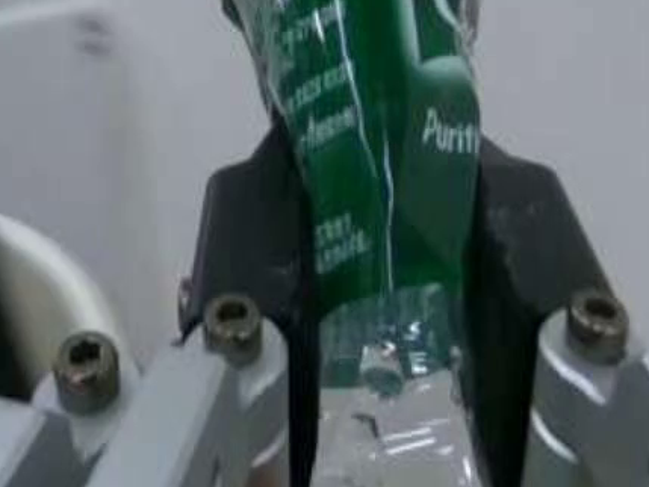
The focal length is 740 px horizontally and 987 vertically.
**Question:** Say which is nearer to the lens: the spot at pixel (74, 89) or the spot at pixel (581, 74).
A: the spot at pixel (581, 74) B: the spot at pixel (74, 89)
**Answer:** A: the spot at pixel (581, 74)

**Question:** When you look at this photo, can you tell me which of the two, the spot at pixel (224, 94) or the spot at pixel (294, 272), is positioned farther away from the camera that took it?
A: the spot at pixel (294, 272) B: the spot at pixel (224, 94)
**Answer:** B: the spot at pixel (224, 94)

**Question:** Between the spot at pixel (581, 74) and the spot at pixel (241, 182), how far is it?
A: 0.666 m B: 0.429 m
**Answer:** B: 0.429 m

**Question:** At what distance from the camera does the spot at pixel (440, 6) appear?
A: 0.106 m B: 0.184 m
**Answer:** A: 0.106 m

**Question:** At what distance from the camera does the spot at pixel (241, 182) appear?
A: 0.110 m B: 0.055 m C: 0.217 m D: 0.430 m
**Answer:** A: 0.110 m

